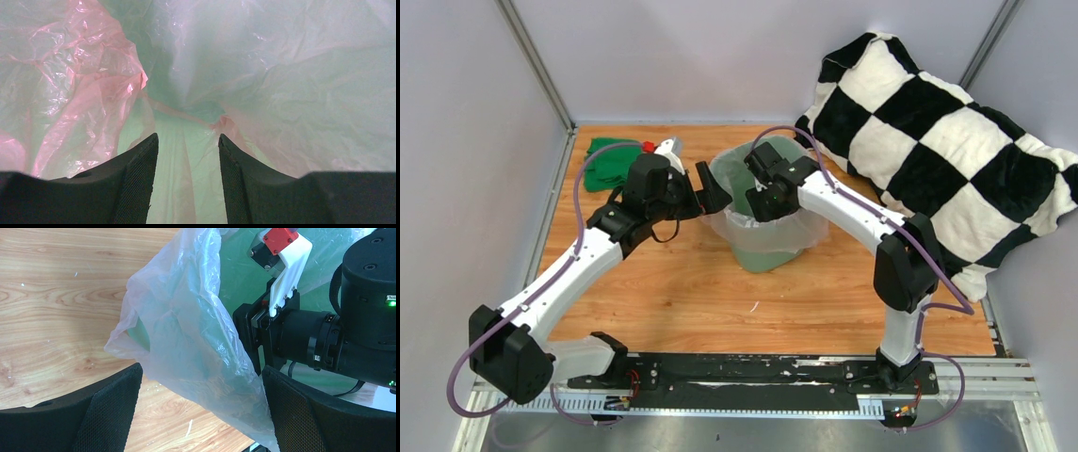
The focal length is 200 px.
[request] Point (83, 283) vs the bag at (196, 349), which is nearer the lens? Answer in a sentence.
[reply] The bag at (196, 349) sits closer.
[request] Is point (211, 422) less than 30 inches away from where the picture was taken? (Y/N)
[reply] Y.
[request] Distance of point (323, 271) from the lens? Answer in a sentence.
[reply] The depth is 9.5 inches.
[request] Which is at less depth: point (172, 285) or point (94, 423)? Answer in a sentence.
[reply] Pretty sure it's point (94, 423).
